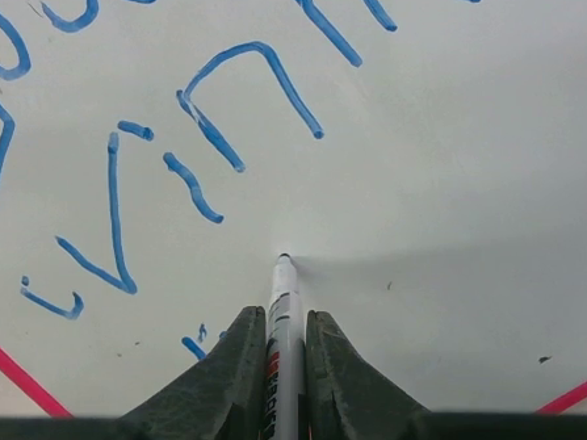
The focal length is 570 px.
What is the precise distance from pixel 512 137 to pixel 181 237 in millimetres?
112

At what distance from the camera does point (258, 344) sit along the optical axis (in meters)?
0.11

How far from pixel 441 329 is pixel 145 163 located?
4.61 inches

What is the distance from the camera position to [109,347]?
0.20 m

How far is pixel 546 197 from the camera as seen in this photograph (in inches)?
7.41

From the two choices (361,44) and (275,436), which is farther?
(361,44)

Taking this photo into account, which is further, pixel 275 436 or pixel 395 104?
pixel 395 104

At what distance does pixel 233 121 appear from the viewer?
0.592 ft

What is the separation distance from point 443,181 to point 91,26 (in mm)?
118

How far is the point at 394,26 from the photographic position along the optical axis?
0.567ft

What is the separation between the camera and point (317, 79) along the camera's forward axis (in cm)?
17.7

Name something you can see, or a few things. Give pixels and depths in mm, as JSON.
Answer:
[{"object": "white marker", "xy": [282, 319], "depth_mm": 135}]

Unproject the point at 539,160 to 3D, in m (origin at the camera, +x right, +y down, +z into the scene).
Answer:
(0.080, -0.019, 0.185)

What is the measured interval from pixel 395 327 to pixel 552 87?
9.4 centimetres

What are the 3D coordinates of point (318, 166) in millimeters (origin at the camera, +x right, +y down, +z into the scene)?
(8, -17, 185)

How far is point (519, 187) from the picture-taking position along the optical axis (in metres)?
0.19

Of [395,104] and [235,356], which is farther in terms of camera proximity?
[395,104]

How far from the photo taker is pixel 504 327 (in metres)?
0.20
